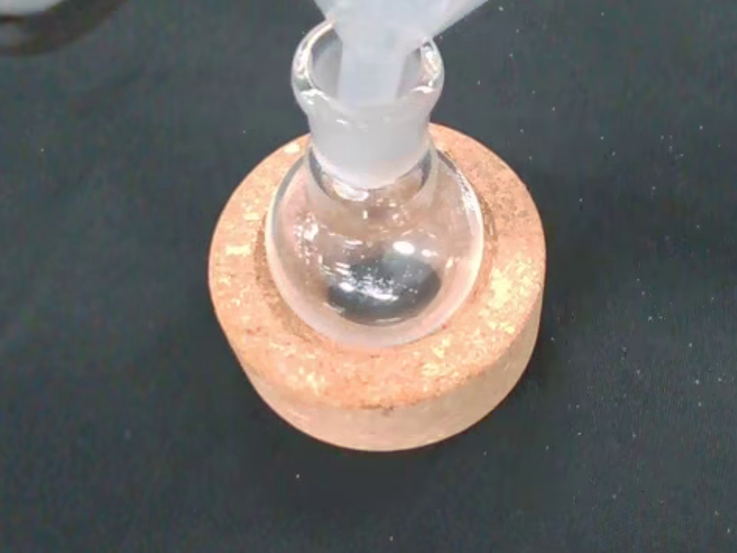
Depth to the point at x=279, y=496, please. Give it in cm.
22.4 centimetres
Of the two, the round-bottom flask at x=376, y=231 and the point at x=117, y=49, which one is farther back?
The point at x=117, y=49
which is nearer, the point at x=510, y=538 or the point at x=200, y=44
The point at x=510, y=538
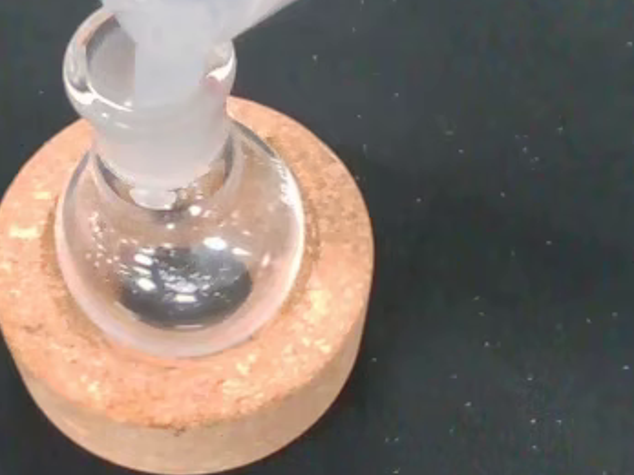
Depth to the point at x=105, y=207, please. Give it in cm.
20.3 centimetres
Of the two, the flask at x=178, y=234 and the point at x=545, y=430, which one is farther back?
The point at x=545, y=430
which is nearer, the point at x=501, y=13 or the point at x=360, y=342
The point at x=360, y=342
